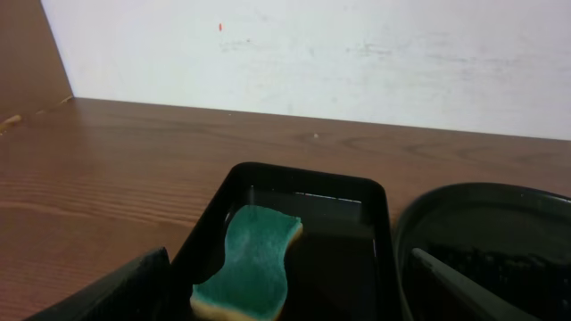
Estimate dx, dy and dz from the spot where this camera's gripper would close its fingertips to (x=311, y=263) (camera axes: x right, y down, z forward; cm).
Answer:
(2.5, 6.9, 19.5)

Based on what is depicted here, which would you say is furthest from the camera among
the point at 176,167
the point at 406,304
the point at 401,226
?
the point at 176,167

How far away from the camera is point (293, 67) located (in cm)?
55.8

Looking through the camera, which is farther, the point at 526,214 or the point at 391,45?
the point at 391,45

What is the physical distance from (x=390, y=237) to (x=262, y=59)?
0.412m

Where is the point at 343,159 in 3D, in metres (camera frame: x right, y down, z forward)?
(0.090, -0.003, 0.471)

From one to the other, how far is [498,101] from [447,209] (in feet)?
1.076

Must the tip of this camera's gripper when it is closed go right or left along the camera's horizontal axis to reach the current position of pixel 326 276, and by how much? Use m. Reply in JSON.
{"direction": "right", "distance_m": 0.039}

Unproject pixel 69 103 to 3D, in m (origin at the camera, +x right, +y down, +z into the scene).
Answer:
(-0.469, -0.123, 0.616)

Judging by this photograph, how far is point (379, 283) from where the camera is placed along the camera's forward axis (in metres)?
0.274

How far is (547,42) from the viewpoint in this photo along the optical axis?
0.493 meters

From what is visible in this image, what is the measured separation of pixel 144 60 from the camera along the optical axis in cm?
58.2

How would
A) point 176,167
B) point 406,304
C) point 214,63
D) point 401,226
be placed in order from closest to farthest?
point 406,304 → point 401,226 → point 176,167 → point 214,63

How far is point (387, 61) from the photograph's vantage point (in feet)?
1.750

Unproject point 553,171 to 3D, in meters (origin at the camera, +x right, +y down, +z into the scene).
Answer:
(0.437, 0.018, 0.471)

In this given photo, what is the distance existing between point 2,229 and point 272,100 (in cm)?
44.7

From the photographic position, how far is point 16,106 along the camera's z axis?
528mm

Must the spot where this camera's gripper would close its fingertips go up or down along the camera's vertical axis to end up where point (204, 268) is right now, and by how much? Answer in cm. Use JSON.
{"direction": "down", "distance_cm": 7.1}

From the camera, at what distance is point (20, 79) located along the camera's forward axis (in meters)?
0.530

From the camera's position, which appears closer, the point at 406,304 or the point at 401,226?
the point at 406,304

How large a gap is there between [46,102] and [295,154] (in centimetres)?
52.7

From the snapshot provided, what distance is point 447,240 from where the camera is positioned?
1.057 ft

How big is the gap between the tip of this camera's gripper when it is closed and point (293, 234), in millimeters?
200

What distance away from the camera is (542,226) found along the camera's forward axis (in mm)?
350

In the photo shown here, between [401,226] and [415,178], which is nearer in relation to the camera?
[401,226]

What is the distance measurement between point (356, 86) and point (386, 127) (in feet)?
0.342

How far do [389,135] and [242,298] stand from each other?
0.431 meters
